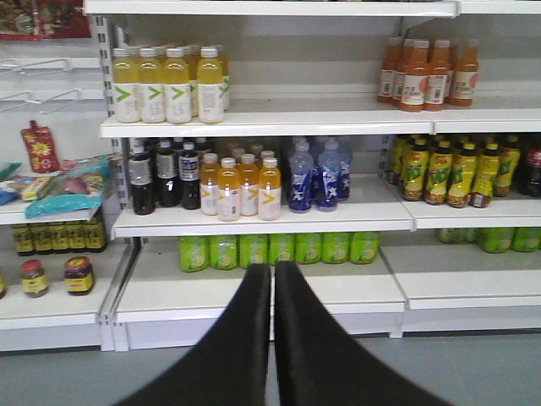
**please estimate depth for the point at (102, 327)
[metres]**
1.259 metres.

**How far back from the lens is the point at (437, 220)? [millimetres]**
1255 millimetres, roughly.

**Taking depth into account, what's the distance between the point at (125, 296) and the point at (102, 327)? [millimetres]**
Around 109 millimetres.

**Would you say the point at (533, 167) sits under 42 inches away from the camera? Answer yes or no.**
No.

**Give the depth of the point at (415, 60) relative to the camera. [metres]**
The camera is 1.183 metres from the point at (415, 60).

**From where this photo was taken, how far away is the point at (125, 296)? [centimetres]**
Depth: 132.2 centimetres.

